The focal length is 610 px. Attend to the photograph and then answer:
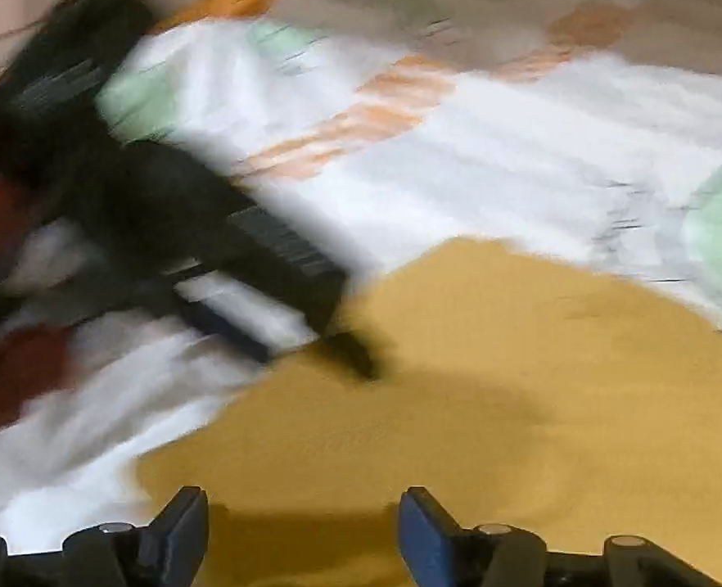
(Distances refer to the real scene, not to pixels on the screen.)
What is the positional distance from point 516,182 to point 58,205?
382 mm

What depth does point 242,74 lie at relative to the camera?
692 millimetres

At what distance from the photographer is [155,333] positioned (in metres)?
0.304

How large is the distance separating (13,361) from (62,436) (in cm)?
10.1

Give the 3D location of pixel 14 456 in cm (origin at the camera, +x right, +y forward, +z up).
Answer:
(-14.8, 22.5, -6.7)

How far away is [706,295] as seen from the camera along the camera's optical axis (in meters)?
0.322

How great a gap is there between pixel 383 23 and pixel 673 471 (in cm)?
77.1

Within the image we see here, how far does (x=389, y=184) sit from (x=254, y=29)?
0.458 metres

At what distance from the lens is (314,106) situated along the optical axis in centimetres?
65.5

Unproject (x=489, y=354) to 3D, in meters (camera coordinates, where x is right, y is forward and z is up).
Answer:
(0.059, 0.276, -0.027)

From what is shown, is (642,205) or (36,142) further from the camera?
(642,205)

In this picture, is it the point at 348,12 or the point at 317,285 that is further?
the point at 348,12

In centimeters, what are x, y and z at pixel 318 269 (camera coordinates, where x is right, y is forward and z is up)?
(-1.3, 18.8, 0.7)

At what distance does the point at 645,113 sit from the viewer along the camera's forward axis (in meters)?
0.618

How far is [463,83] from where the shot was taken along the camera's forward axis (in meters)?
0.612

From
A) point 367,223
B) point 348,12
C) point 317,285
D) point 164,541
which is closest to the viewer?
point 164,541

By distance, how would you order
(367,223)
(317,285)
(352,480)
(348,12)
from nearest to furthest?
1. (317,285)
2. (352,480)
3. (367,223)
4. (348,12)

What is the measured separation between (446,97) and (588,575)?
58.0 cm

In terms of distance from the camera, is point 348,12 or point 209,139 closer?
point 209,139

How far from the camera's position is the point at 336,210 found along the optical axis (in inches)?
16.98

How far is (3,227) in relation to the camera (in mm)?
145

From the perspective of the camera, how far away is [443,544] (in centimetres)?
9.6

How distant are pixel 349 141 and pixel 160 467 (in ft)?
1.333
